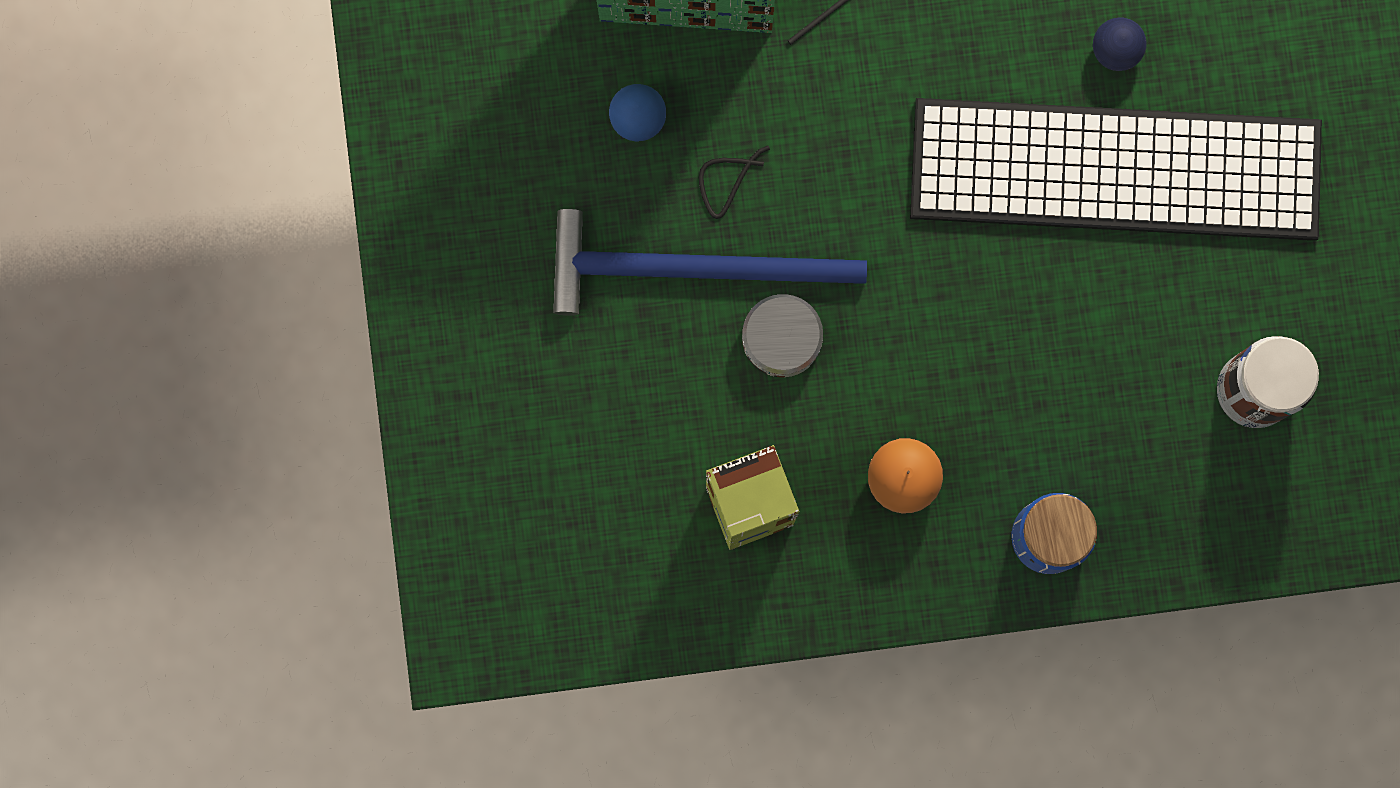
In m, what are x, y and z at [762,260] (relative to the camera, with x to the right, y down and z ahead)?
(0.066, -0.141, 2.809)

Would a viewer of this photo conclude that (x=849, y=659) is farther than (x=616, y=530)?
Yes

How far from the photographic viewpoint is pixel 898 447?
274.6 cm

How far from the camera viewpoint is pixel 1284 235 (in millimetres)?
2821

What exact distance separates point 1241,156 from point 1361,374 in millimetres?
264

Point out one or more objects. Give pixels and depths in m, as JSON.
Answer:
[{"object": "keyboard", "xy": [1116, 169], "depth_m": 2.830}, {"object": "ball", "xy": [1119, 44], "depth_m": 2.804}]

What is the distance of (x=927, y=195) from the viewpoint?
282.4 centimetres

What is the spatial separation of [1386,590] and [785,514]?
3.809ft

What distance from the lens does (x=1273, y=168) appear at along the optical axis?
2.826 m

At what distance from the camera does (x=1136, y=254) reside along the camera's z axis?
9.294 feet

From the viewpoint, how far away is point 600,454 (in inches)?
110.56

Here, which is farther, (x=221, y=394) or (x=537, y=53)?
(x=221, y=394)

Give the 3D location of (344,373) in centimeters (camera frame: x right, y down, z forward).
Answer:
(-46.4, -2.7, 346.4)

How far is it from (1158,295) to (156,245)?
4.504 ft

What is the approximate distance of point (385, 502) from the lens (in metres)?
3.443

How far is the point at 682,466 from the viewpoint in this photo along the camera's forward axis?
9.208ft

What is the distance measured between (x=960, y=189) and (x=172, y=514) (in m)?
1.202
